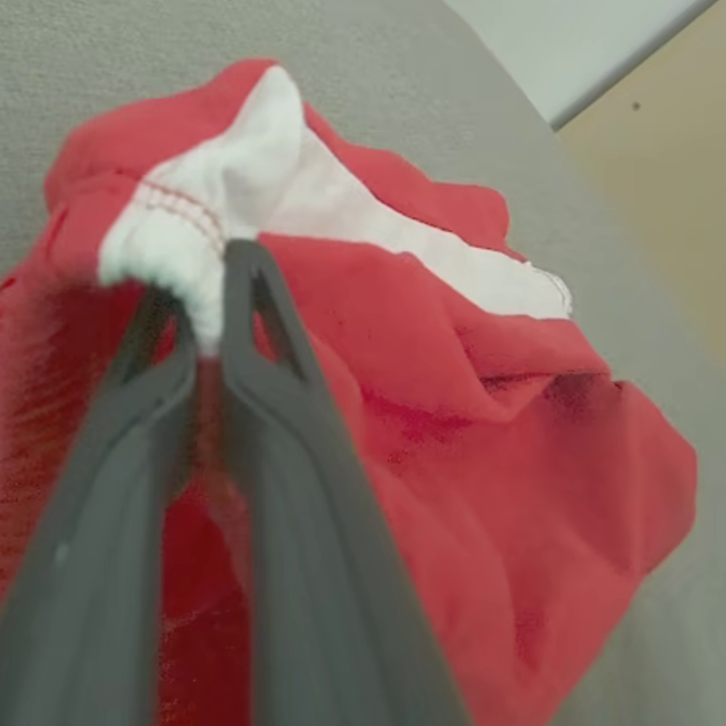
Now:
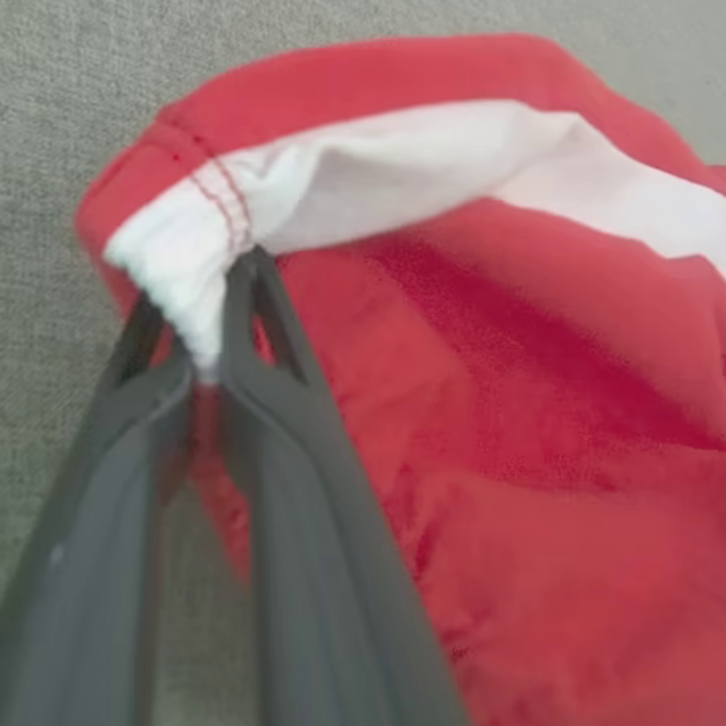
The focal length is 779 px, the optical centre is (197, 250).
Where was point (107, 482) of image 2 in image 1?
on the gripper
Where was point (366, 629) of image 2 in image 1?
on the gripper
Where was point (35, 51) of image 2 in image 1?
out of view
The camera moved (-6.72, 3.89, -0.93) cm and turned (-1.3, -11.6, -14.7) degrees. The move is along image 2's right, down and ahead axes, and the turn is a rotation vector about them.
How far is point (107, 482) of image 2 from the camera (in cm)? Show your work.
Same point in image 1: it moves with the camera, so can't triangulate
Estimated depth ≈ 7.1 cm
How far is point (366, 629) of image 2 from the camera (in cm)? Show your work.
Same point in image 1: it moves with the camera, so can't triangulate
Estimated depth ≈ 5.9 cm
